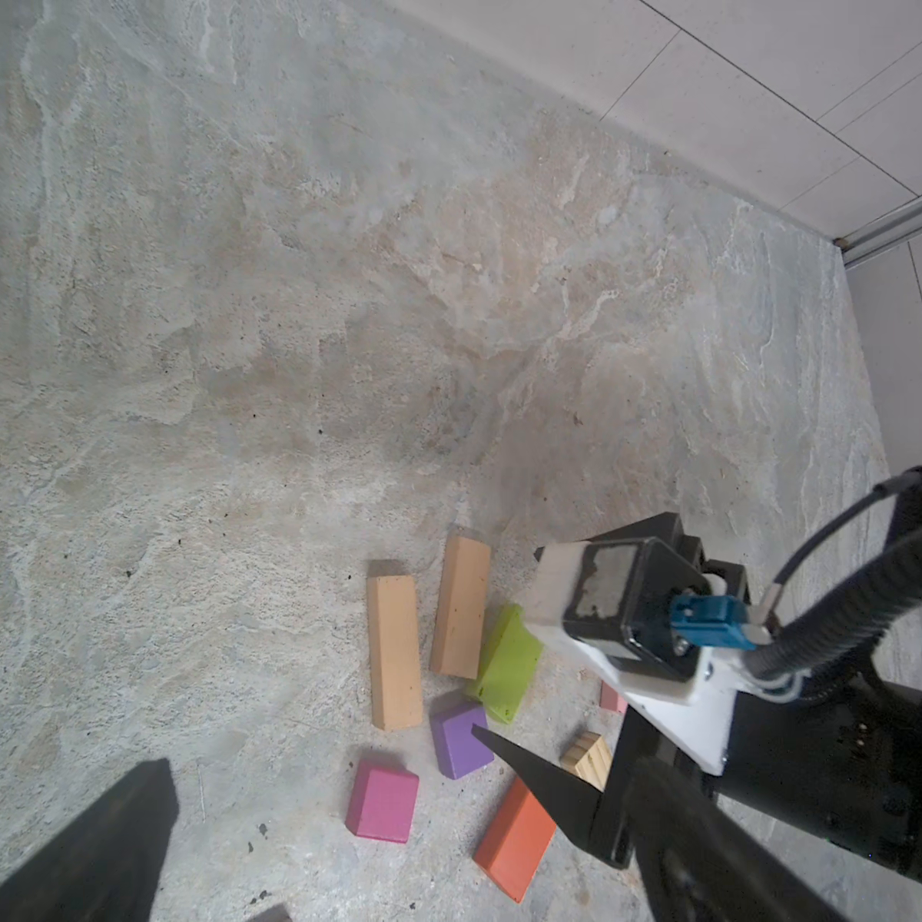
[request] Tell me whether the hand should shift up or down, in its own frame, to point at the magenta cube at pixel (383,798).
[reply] down
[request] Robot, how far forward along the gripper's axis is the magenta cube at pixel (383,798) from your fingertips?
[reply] 10.8 cm
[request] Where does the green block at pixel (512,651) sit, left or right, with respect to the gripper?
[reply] right
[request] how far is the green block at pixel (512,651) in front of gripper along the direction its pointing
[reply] 18.0 cm
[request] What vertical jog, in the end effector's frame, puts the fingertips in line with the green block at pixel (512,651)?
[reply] 13.7 cm down
